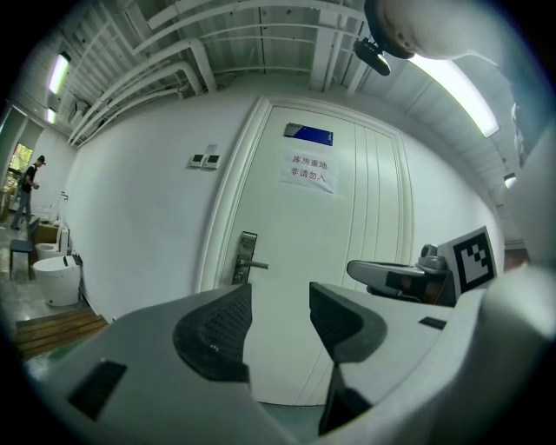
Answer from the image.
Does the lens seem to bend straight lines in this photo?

Yes, it has strong fisheye distortion, with curved lines and dark corners.

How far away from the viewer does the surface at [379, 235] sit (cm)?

It's about 58.3 centimetres away.

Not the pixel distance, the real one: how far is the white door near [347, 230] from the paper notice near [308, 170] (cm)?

Roughly 36.0 centimetres.

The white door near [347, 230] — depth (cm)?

I'd say 59.2 centimetres.

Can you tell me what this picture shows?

A wide-angle view past dark-tipped gripper fingers shows a closed white door with signs on it, in a white-walled room with exposed pipes overhead and a person standing far off to the left.

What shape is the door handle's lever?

It is a straight, narrow bar that sticks out sideways from a tall plate.

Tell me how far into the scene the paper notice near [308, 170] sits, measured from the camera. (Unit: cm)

It's roughly 65.1 centimetres from the lens.

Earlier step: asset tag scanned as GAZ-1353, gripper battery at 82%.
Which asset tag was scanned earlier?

The scanned asset tag was GAZ-1353.

